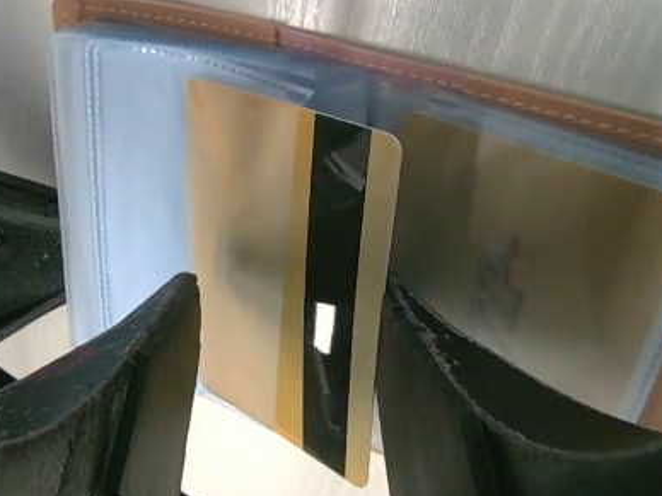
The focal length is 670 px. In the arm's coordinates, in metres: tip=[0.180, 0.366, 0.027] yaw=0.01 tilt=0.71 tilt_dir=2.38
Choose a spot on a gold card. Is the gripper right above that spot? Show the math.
Gold card: at (294, 188)
Where the gripper would land: (286, 285)
Offset right in the image: about 0.006 m
Offset up in the image: about 0.027 m
Image right, in the arm's axes = (cos(yaw), sin(yaw)) = (cos(0.01), sin(0.01)) = (1.000, 0.010)
Image up, in the arm's axes = (-sin(yaw), cos(yaw)) = (-0.010, 1.000)
Move = offset right * image right + offset up * image up = 0.006 * (1.000, 0.010) + 0.027 * (-0.010, 1.000) = (0.006, 0.027) m
New position = tip + move = (0.180, 0.366) + (0.006, 0.027) = (0.186, 0.393) m
Length of the move = sqrt(0.006^2 + 0.027^2) = 0.028 m
Lined up (within 0.02 m)? 0.028 >= 0.02, so no
